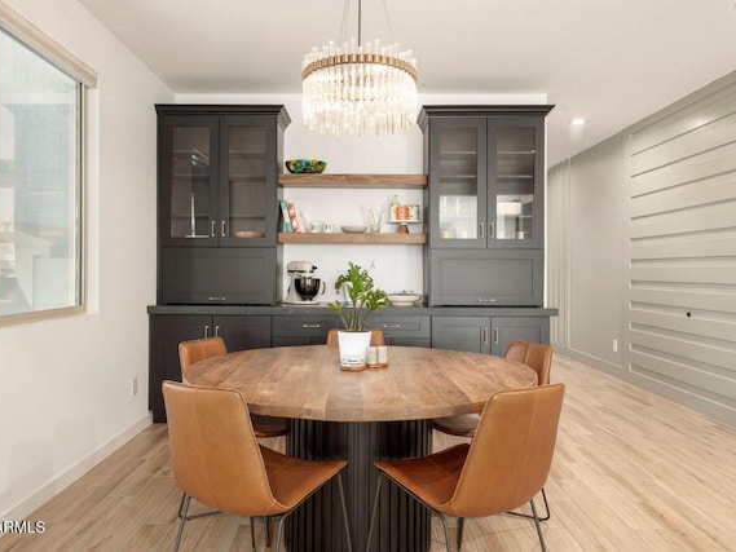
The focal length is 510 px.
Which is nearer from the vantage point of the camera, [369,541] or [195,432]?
[195,432]

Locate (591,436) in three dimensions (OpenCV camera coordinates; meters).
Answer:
(1.57, 1.13, 3.61)

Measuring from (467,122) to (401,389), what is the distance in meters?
2.77

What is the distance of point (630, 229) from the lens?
5255 mm

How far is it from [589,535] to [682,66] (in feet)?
10.9

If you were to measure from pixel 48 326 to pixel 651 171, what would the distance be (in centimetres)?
507

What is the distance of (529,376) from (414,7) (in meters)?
2.17

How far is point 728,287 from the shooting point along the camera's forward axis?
12.8 feet

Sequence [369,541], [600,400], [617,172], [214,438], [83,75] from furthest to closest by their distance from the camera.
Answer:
[617,172]
[600,400]
[83,75]
[369,541]
[214,438]

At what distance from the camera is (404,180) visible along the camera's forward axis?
4.00 m

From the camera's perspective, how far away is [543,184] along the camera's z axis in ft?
13.1

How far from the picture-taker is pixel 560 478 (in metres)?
2.86

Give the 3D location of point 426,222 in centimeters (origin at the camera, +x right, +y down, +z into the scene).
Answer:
(47, -43, 415)

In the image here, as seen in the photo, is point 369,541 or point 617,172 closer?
point 369,541

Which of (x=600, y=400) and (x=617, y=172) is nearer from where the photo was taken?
(x=600, y=400)

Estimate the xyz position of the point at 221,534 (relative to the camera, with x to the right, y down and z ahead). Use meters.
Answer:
(-0.64, 1.13, 2.22)

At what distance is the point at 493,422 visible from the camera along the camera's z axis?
1.42 meters

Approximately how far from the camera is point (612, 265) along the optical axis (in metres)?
5.62

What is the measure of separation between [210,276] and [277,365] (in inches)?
76.0

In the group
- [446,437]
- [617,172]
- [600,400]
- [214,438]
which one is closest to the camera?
[214,438]

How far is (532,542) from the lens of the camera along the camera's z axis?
7.13ft

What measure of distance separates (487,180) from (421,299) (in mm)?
1063

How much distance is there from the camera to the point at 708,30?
125 inches
